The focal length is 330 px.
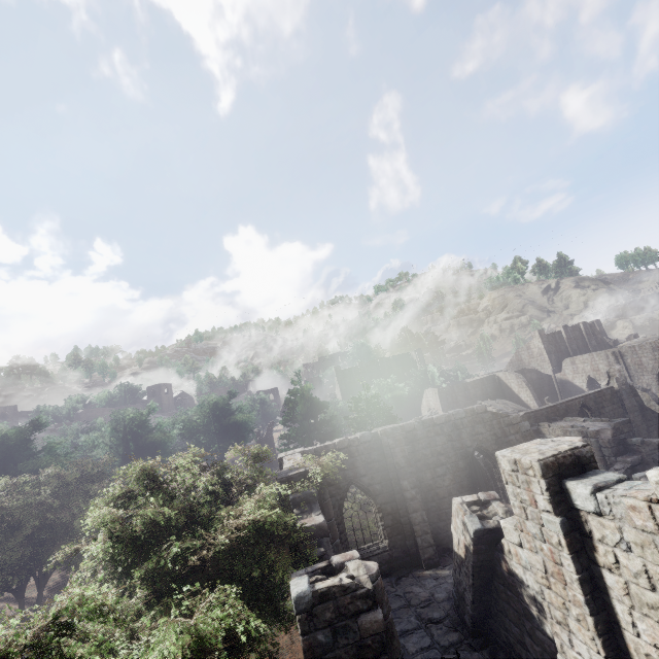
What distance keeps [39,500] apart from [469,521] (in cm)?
2366

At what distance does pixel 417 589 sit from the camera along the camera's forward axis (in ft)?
43.1

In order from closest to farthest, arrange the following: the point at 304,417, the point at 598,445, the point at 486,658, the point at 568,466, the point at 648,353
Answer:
1. the point at 568,466
2. the point at 486,658
3. the point at 598,445
4. the point at 304,417
5. the point at 648,353

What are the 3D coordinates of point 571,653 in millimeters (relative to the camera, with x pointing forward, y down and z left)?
(6441, 6331, -4740)

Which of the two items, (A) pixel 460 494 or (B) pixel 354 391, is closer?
(A) pixel 460 494

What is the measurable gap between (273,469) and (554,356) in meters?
45.9

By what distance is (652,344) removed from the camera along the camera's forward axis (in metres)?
37.1

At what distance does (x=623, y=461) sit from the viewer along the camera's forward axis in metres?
18.3

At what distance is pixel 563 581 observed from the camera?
6301mm

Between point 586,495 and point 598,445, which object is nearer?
point 586,495

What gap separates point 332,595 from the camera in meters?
5.32

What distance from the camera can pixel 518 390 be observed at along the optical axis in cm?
4422

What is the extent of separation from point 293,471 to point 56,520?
16.0 m

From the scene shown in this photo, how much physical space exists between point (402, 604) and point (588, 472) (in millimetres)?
10010

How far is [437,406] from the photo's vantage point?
4494 cm

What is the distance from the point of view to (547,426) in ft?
75.8

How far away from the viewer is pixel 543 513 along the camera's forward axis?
6.49 meters

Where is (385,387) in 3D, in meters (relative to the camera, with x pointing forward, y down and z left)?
(58.34, 10.30, -9.94)

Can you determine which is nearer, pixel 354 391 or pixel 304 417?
pixel 304 417

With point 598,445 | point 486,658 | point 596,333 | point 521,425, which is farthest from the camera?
point 596,333

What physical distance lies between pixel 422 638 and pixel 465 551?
381cm

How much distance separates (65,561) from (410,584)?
70.2 ft

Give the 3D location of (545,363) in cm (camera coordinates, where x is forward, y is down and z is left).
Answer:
(5072, 531, -3320)
